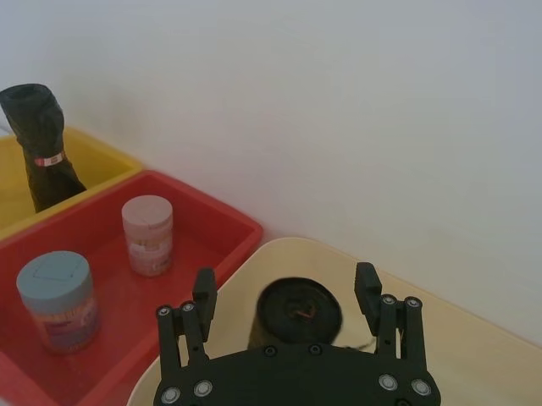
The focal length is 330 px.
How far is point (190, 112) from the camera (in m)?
0.36
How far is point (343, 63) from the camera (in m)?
0.26
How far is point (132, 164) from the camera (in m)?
0.42
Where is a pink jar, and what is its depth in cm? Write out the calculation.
Position in the image: (147, 215)
Endpoints: (147, 195), (147, 276)
Apparent size = 276 - 195 = 81 px
Actual size ≈ 8.8 cm
Depth = focal length * actual size / apparent size = 330 * 8.8 / 81 = 35.9 cm
